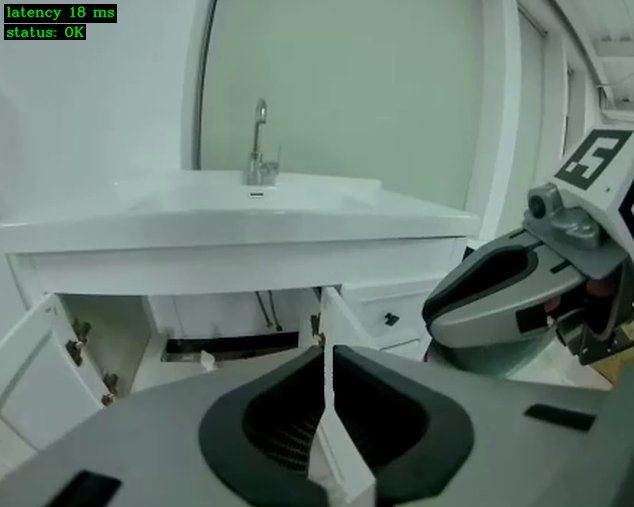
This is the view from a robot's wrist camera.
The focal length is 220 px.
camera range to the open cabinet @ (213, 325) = 98.7 cm
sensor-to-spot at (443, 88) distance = 94.0 cm
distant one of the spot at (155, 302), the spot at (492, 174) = the spot at (492, 174)
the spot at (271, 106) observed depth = 80.1 cm
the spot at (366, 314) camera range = 46.9 cm
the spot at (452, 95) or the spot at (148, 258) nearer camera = the spot at (148, 258)
